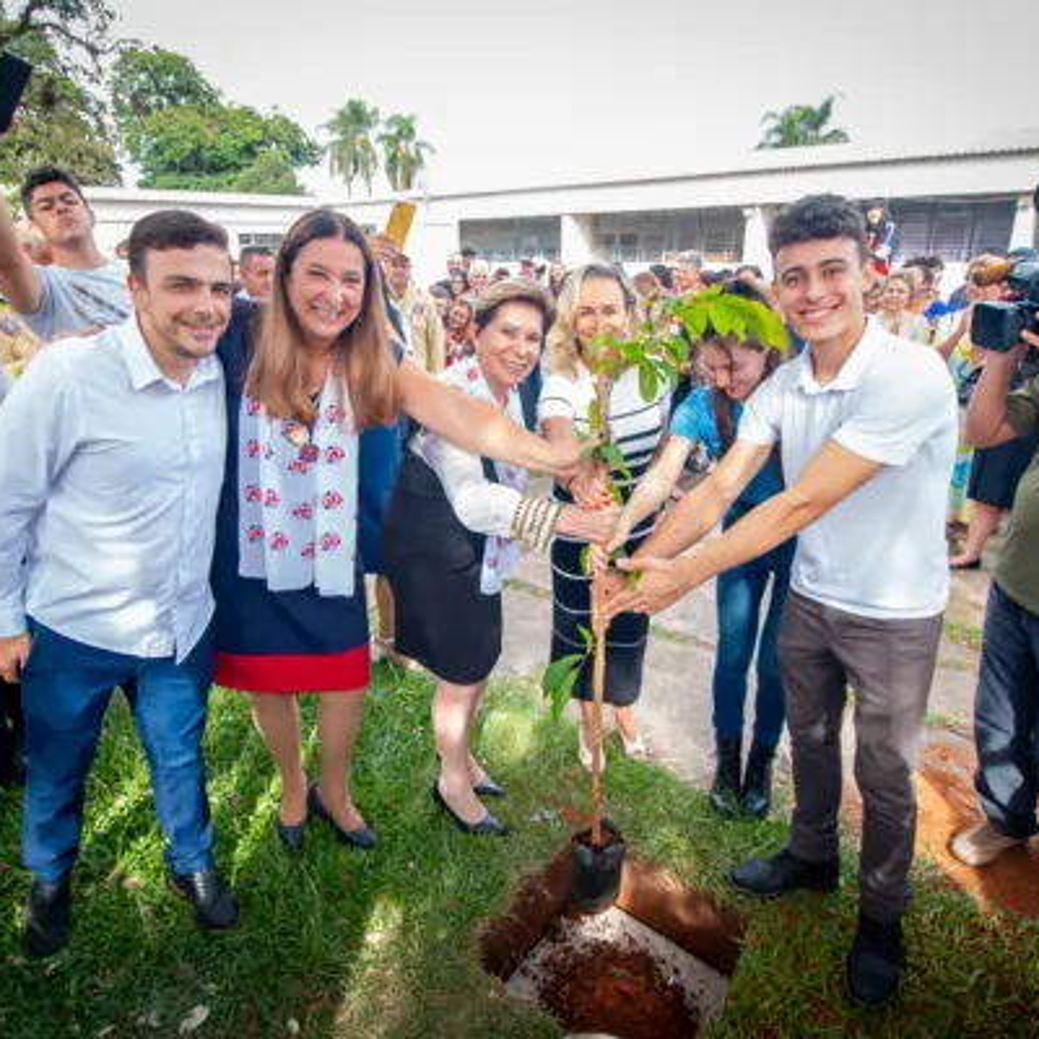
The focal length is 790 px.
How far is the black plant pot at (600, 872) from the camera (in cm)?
249.4
